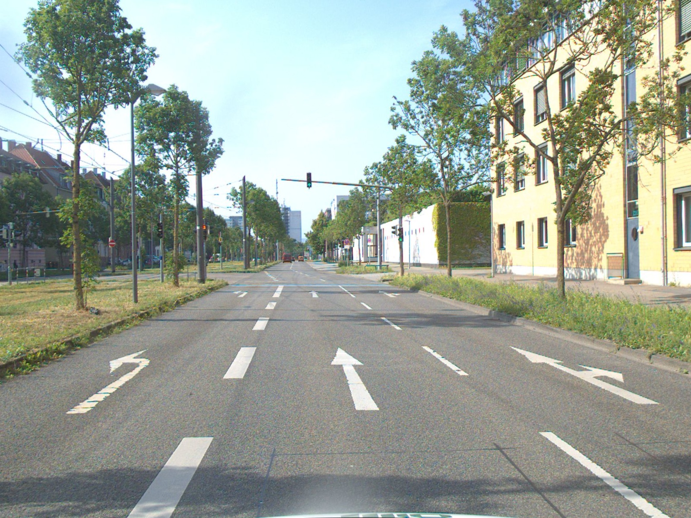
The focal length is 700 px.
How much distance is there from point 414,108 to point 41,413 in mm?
26286

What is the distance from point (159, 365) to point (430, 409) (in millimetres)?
4449

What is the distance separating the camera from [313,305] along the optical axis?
20.9 metres

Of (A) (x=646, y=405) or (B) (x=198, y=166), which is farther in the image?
(B) (x=198, y=166)

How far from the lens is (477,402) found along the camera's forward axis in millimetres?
7211

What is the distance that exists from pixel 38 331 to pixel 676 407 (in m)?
10.5

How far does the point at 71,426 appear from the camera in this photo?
6285 millimetres

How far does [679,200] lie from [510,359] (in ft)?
56.9

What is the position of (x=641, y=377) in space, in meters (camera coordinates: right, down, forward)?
(3.63, 1.39, 8.46)

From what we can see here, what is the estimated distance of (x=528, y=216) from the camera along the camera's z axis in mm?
39497

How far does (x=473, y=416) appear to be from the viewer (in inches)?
255

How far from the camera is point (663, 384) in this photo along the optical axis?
8.05m

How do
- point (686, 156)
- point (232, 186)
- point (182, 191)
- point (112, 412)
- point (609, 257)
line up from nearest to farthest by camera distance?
point (112, 412) → point (686, 156) → point (609, 257) → point (182, 191) → point (232, 186)

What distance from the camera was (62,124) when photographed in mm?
16984

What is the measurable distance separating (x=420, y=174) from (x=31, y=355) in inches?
946

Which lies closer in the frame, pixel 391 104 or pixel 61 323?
pixel 61 323

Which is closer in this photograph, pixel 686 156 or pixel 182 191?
pixel 686 156

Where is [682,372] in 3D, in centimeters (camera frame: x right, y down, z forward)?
(431, 138, 886)

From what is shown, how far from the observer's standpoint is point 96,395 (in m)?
7.62

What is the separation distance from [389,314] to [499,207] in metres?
29.0

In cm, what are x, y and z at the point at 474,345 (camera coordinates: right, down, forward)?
(214, 137, 1152)

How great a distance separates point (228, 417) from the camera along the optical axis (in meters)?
6.47

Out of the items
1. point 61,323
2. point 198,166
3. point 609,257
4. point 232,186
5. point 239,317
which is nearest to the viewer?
point 61,323
